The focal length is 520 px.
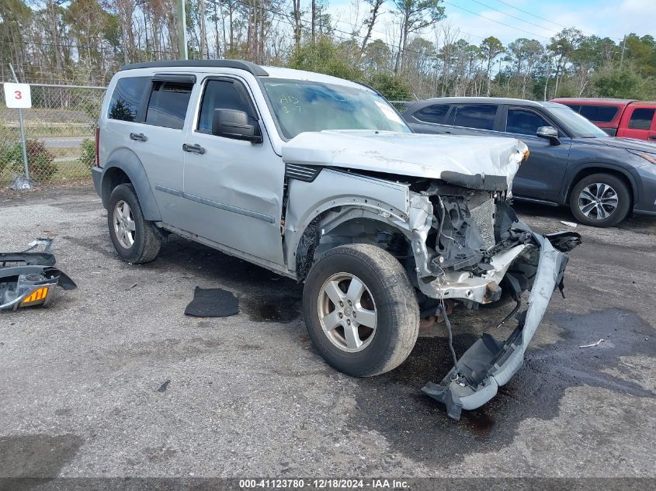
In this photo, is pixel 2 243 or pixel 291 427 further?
pixel 2 243

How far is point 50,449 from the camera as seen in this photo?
2.65 metres

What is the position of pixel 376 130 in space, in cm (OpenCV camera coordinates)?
(41, -98, 449)

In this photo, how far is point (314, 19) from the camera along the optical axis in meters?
30.3

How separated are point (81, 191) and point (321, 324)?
325 inches

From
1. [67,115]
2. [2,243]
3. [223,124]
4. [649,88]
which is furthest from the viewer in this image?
[649,88]

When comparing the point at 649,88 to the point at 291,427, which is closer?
the point at 291,427

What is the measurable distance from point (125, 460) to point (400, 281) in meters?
1.75

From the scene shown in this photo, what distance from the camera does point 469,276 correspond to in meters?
3.30

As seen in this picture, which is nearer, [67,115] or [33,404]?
[33,404]

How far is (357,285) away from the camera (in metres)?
3.29

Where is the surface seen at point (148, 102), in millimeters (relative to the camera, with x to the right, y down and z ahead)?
(-1800, -1434, 5262)

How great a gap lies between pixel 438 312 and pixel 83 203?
752cm

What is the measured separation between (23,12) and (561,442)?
4336 centimetres

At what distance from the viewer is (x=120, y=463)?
8.42 feet

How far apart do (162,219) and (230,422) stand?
8.97 feet

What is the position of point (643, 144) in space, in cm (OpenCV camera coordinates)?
(504, -161, 836)

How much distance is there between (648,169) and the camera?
7727 mm

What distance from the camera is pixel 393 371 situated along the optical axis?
356 centimetres

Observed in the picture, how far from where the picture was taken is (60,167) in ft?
35.8

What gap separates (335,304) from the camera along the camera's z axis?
3.45 meters

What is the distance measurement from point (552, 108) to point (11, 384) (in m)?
8.45

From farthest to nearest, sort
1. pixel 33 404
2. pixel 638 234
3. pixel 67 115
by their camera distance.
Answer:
pixel 67 115 → pixel 638 234 → pixel 33 404
